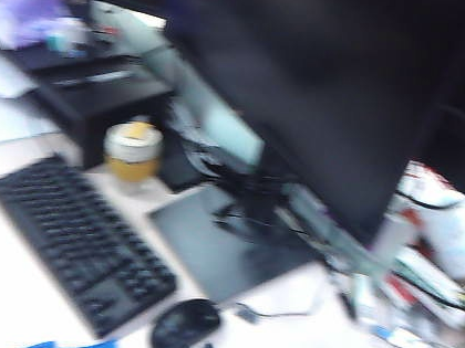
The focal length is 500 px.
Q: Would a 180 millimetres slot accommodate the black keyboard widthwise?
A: yep
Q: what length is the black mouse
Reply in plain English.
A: In the real world, the longest dimension of the black mouse is about 104 millimetres.
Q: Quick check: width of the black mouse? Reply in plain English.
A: A gripper closing on the black mouse needs an opening of about 57 millimetres.
